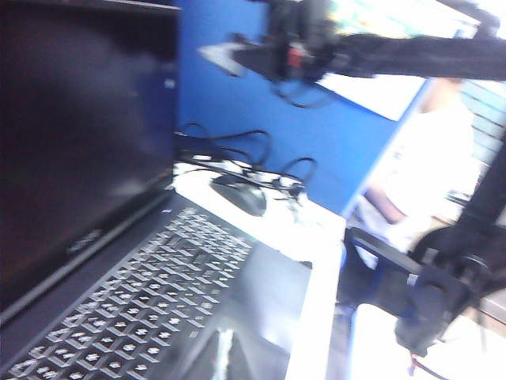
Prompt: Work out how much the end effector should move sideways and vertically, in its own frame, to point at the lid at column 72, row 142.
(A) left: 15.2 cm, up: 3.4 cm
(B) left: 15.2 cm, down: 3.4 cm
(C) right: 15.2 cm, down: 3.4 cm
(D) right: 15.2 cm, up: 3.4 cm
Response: (B) left: 15.2 cm, down: 3.4 cm

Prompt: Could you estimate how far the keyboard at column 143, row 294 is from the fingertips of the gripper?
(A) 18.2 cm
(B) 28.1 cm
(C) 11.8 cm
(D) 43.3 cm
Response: (B) 28.1 cm

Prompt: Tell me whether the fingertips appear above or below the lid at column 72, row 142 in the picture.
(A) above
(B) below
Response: (B) below

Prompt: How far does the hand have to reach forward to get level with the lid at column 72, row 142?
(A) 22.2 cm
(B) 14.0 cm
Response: (A) 22.2 cm

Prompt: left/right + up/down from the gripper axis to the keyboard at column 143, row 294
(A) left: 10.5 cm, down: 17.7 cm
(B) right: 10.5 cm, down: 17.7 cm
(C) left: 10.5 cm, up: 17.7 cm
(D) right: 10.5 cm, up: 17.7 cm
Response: (A) left: 10.5 cm, down: 17.7 cm

